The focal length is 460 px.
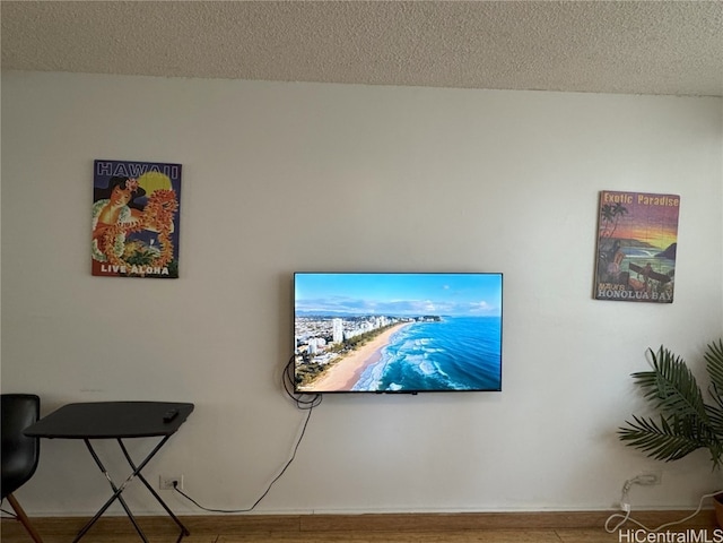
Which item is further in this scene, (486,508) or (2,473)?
(486,508)

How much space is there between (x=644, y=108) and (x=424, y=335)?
5.82 feet

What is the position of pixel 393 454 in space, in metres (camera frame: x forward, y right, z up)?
(2.51, 0.18, -1.00)

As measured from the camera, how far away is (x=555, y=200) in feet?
8.31

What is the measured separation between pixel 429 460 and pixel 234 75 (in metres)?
2.32

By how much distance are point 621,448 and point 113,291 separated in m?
2.91

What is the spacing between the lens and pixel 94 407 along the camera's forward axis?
230 centimetres

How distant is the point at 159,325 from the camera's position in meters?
2.42

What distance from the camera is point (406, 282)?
2389 millimetres

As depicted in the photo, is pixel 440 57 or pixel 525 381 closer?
pixel 440 57

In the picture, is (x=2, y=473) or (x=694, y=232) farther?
(x=694, y=232)

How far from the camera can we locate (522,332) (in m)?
2.54

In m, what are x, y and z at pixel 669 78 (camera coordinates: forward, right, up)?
(2.34, 1.58, 0.99)

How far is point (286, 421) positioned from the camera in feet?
8.14

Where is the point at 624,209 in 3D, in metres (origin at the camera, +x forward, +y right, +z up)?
(2.52, 1.45, 0.34)

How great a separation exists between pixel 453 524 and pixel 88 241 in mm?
2474

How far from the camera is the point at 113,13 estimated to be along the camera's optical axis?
184cm

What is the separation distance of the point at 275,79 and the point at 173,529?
96.5 inches

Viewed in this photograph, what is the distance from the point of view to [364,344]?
2365 mm

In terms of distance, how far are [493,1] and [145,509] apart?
2905 mm

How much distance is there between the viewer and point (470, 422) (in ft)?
8.30
